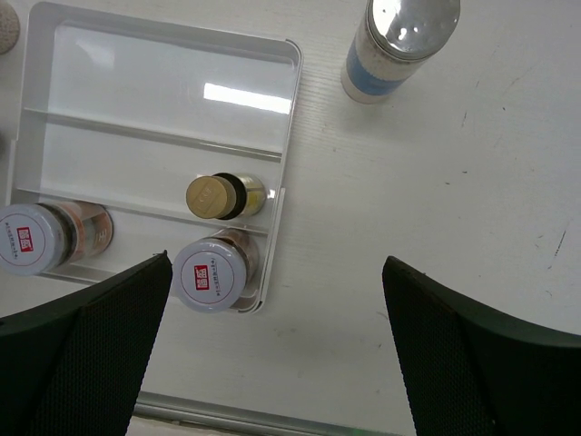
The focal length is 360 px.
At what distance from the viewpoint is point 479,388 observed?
73 mm

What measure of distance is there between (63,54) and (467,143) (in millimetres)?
439

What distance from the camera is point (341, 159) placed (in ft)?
1.25

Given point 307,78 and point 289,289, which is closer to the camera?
point 307,78

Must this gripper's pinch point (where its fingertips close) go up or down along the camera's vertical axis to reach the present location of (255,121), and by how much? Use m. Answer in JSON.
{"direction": "up", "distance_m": 0.124}

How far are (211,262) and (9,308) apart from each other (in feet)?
0.97

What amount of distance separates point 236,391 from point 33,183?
325 mm

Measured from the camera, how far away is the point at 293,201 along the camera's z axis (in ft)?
1.27

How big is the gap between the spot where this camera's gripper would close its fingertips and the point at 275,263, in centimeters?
24.8

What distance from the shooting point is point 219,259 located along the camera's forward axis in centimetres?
29.1

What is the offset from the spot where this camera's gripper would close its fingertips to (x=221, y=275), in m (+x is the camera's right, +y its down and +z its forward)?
(-0.051, 0.026, 0.143)

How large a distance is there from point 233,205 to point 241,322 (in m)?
0.20

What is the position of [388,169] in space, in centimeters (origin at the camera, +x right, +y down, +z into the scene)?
(10.5, -5.8, 38.1)

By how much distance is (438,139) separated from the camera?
0.38 meters

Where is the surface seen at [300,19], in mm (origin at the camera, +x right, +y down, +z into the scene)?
(10, -211, 365)

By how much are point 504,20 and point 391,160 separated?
0.18m

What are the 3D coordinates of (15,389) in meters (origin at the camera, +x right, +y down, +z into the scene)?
(-0.052, 0.031, 0.067)

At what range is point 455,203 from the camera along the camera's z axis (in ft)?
1.26

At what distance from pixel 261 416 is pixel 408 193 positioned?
0.31 m

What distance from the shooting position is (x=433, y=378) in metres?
0.10

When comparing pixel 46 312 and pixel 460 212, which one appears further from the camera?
pixel 460 212

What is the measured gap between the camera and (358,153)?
14.96 inches

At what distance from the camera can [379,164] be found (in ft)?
1.25

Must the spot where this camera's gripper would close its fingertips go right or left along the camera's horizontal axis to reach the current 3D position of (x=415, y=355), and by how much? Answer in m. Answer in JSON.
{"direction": "right", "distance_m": 0.045}
